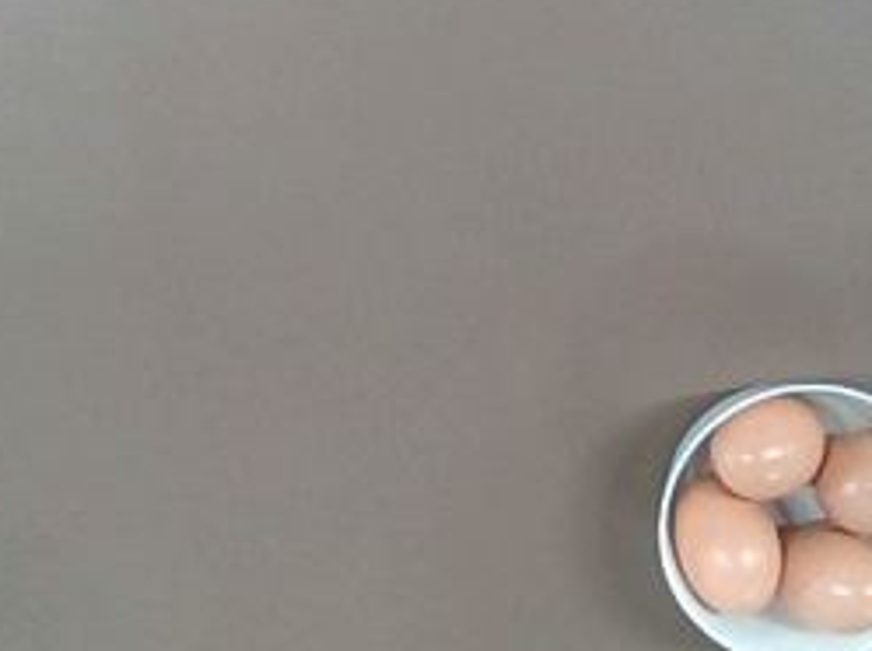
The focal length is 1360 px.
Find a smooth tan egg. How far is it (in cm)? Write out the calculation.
Pixel: (726, 537)
Endpoints: (724, 491), (724, 614)
Size in the image = 614 - 491 = 123 px
Physical size ≈ 4.9 cm
Depth = focal length × physical size / size in the image = 1360 × 4.9 / 123 = 54.2 cm
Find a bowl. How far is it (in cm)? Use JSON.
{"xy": [765, 638], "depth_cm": 54.6}
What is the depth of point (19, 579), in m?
0.595
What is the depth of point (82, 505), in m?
0.590
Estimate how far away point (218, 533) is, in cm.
59.1
